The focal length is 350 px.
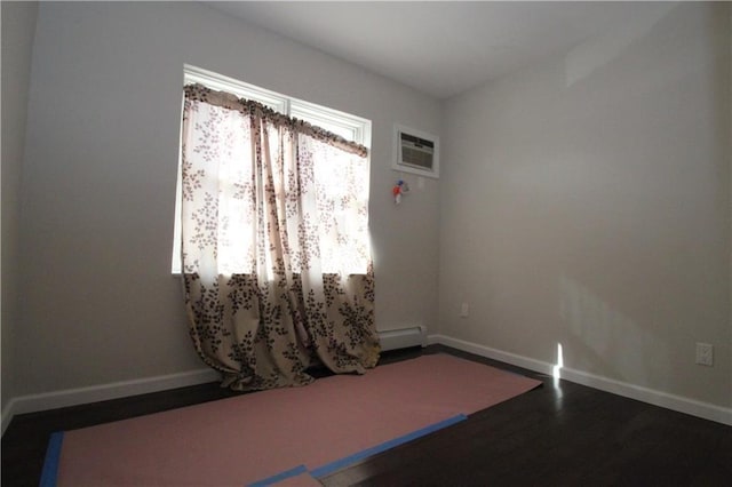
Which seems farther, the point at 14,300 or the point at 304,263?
the point at 304,263

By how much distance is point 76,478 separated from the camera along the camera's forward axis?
1.27m

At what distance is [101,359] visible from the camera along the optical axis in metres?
1.94

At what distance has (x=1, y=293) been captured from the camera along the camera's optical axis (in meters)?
1.46

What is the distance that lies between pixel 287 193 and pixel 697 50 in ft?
8.99

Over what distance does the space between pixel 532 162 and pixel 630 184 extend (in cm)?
75

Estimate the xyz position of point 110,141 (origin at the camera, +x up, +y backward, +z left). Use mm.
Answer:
(580, -1977, 1448)

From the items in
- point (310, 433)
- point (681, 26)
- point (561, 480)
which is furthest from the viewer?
point (681, 26)

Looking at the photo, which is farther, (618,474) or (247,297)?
(247,297)

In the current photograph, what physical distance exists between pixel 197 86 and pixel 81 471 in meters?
2.07

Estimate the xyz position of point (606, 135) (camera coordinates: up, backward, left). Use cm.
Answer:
(77, -248, -171)

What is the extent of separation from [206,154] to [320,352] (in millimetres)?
1559

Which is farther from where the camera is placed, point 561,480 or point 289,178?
point 289,178

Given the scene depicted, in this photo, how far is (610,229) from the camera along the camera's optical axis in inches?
95.5

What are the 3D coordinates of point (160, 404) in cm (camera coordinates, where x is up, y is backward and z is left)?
(-89, -193, 114)

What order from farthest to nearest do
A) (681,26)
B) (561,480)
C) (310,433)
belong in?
(681,26) → (310,433) → (561,480)

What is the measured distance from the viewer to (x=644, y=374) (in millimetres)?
2221

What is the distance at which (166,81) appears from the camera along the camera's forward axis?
216 centimetres

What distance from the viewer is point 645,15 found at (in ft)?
7.59

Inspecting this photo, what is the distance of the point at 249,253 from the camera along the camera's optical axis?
2.36 metres

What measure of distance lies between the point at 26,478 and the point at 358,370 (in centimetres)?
175

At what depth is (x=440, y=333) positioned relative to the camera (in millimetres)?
3539

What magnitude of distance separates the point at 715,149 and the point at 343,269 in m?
2.47
